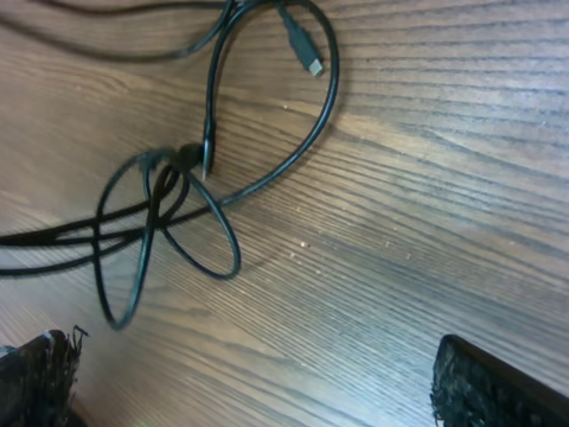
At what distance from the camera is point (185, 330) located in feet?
1.023

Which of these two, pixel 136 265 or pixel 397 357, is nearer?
pixel 397 357

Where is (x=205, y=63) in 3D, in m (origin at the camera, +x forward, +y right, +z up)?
(0.274, -0.057, 0.109)

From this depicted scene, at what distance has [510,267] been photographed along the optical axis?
0.192 metres

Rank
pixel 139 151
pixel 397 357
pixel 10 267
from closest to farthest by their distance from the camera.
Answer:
pixel 397 357
pixel 139 151
pixel 10 267

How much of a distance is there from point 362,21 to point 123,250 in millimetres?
269

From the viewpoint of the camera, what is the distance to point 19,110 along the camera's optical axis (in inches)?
16.45

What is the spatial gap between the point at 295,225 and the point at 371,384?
10.6cm

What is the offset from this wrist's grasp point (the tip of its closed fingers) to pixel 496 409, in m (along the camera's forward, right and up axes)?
(-0.019, 0.047, -0.003)

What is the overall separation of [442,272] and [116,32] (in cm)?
31.5

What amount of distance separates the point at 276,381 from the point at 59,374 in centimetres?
20.3

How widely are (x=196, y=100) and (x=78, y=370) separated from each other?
32.4 centimetres

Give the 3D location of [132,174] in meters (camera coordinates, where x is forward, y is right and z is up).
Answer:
(0.327, -0.133, 0.034)

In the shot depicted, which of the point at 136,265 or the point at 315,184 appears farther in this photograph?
the point at 136,265

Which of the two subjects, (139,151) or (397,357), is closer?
(397,357)

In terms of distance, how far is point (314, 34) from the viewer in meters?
0.231

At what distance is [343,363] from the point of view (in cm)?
24.2

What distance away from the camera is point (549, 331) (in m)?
0.187

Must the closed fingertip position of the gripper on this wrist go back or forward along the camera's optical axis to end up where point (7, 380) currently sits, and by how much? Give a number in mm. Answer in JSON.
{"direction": "back", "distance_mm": 25}

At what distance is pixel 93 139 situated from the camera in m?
0.351

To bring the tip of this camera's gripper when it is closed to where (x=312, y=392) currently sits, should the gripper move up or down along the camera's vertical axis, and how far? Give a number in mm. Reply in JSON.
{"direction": "down", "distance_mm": 83}

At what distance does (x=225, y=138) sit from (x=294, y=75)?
0.216 ft

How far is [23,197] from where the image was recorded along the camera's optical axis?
431 millimetres

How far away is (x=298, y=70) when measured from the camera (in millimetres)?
239

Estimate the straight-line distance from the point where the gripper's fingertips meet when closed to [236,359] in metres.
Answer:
0.209

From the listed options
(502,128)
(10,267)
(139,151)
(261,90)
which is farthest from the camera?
(10,267)

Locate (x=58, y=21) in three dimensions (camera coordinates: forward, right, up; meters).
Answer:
(0.362, -0.223, 0.189)
